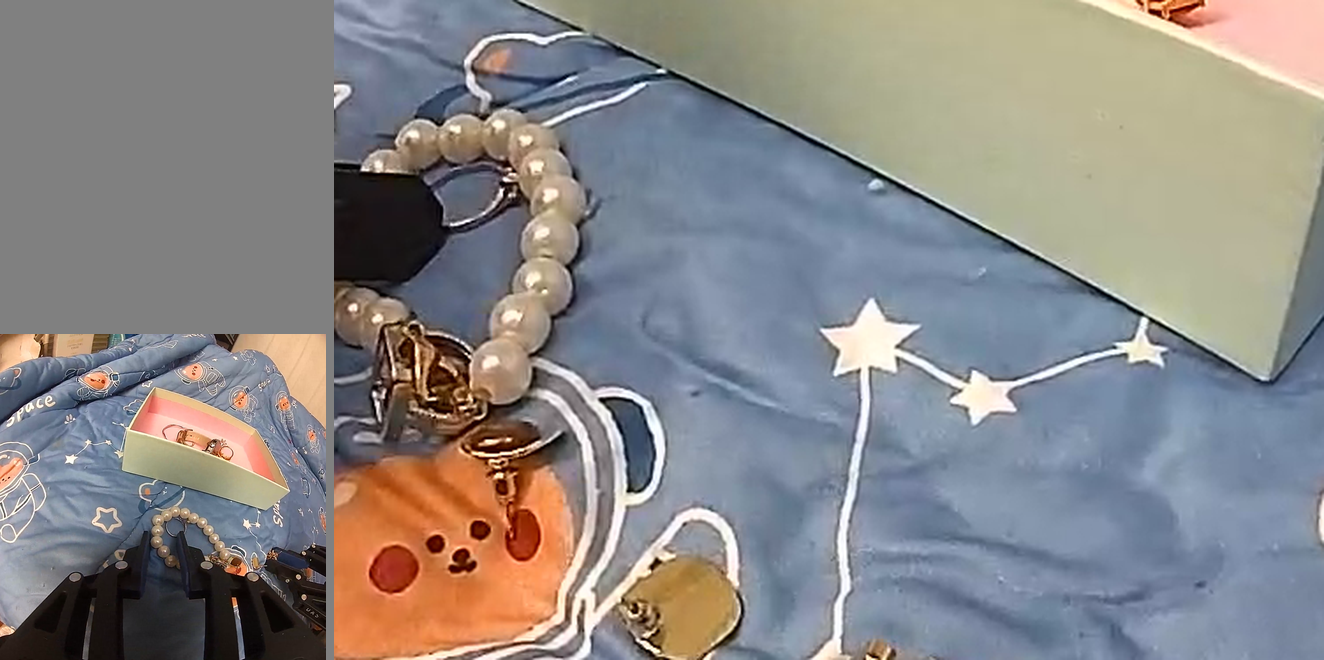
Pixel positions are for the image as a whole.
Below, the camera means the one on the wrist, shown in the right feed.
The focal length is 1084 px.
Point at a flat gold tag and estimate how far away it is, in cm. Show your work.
Location: (683, 607)
Edges: (633, 639), (729, 574)
Apparent size = sqrt((729 - 633)^2 + (639 - 574)^2) = 116 px
True size: about 1.5 cm
Distance from the camera = focal length * true size / apparent size = 1084 * 1.5 / 116 = 14.0 cm
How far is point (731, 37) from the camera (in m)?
0.179
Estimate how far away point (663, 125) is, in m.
0.190
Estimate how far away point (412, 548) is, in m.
0.137
